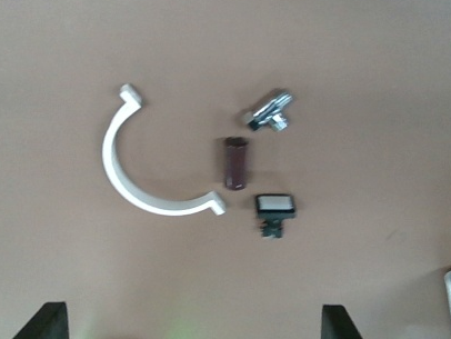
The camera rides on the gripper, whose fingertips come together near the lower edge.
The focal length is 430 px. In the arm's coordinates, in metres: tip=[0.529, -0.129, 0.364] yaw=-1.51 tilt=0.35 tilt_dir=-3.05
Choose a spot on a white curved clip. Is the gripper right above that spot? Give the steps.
White curved clip: at (174, 208)
Where the gripper would land: (207, 83)
Error right in the image ≈ -0.048 m
Error up in the image ≈ -0.164 m
Image right, in the arm's axes = (cos(yaw), sin(yaw)) = (cos(-1.51), sin(-1.51)) = (0.061, -0.998)
Image up, in the arm's axes = (-sin(yaw), cos(yaw)) = (0.998, 0.061)
Move = error right × image right + error up × image up = -0.048 × (0.061, -0.998) + (-0.164) × (0.998, 0.061) = (-0.167, 0.038) m
New position = tip + move = (0.529, -0.129) + (-0.167, 0.038) = (0.362, -0.091) m
Distance to move = √((-0.167)² + 0.038²) = 0.171 m
Lined up (within 0.02 m)? 0.171 ≥ 0.02, so no
